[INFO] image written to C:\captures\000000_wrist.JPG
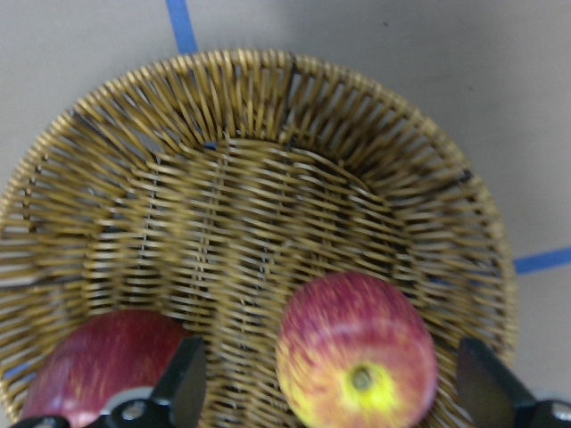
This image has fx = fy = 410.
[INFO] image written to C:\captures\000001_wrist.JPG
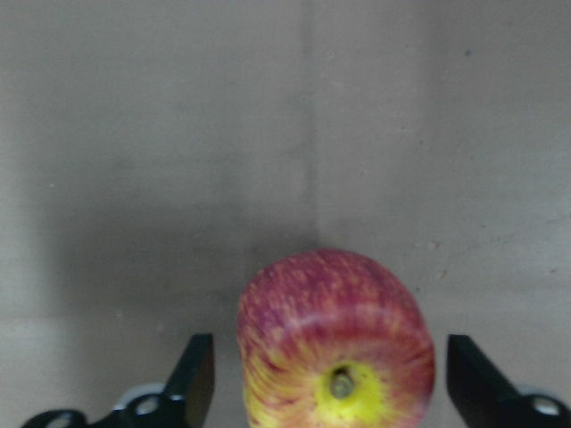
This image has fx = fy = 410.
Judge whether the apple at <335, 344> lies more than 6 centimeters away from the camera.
yes
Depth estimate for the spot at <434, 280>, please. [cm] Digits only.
18.5
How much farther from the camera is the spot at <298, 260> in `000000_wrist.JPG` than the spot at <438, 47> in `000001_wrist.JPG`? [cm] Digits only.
5.4
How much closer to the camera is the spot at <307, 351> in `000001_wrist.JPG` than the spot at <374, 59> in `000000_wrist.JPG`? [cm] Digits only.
8.6
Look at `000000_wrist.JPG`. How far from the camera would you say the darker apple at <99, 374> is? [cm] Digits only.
15.5
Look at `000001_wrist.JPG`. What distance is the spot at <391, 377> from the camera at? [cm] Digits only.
12.7
